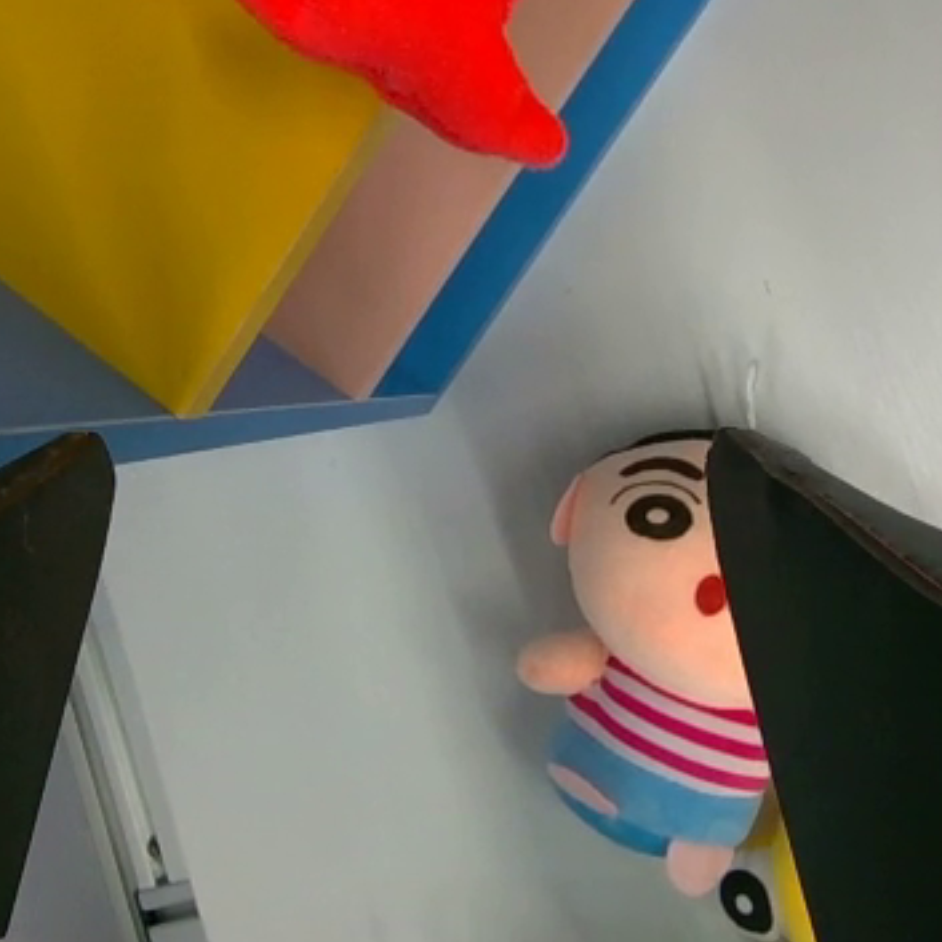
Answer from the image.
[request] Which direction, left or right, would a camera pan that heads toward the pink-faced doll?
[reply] right
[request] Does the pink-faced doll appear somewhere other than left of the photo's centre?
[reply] yes
